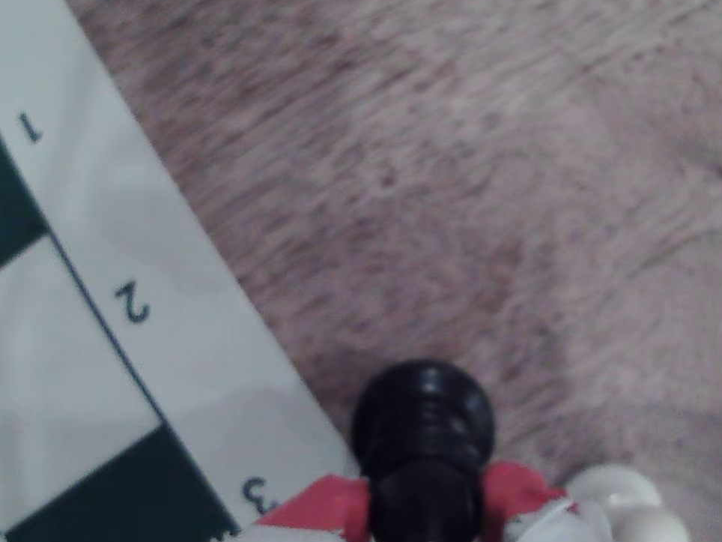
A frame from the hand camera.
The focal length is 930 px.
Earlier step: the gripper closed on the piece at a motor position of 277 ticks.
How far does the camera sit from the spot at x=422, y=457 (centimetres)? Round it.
Approx. 11 cm
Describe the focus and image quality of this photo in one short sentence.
The photo is soft and slightly blurry, with muted colours.
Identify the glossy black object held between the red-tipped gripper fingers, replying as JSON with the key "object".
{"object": "chess piece"}
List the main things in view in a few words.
Chessboard, black and white chess pieces, gripper fingers, wooden surface
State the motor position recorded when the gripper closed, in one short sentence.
The gripper closed at a motor position of 277 ticks.
